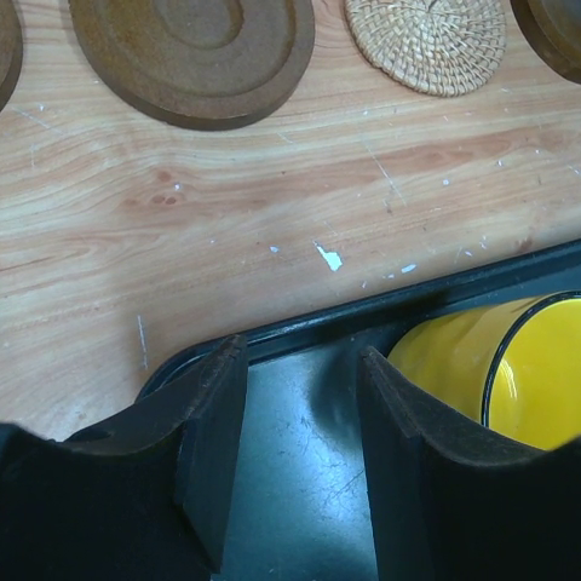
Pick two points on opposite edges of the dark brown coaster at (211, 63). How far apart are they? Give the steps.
Real size ≈ 9.5 cm
Edges: (91, 64), (306, 64)
Size in pixels = 306 - 91 = 215 px
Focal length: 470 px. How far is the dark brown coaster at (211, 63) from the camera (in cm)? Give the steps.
Depth = focal length · real size / size in pixels = 470 · 9.5 / 215 = 20.8 cm
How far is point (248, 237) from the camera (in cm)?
21.7
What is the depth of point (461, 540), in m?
0.06
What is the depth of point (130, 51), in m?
0.20
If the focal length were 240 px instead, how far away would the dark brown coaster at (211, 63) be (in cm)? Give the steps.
Depth = focal length · real size / size in pixels = 240 · 9.5 / 215 = 10.6 cm
